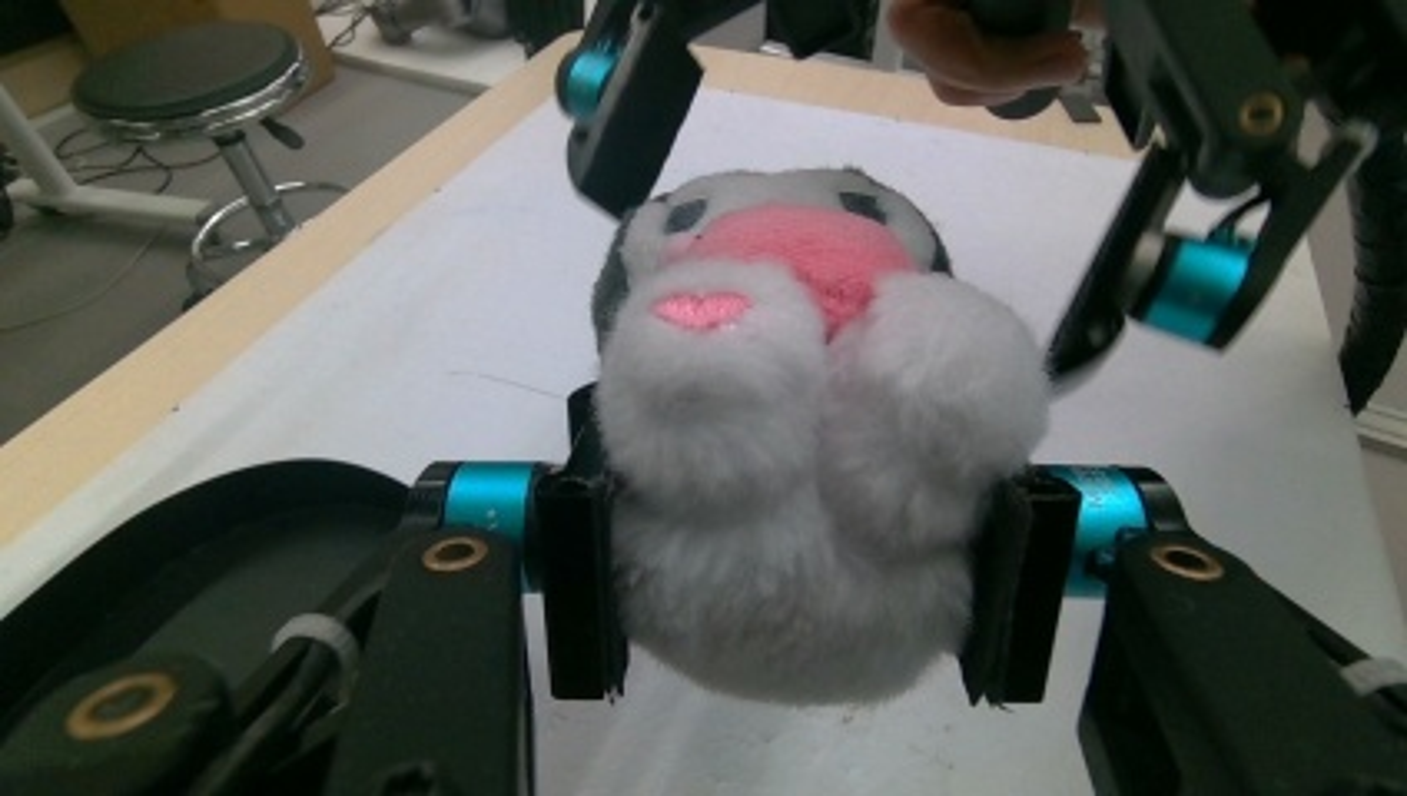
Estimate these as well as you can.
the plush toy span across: 44 mm
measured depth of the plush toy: 67 mm
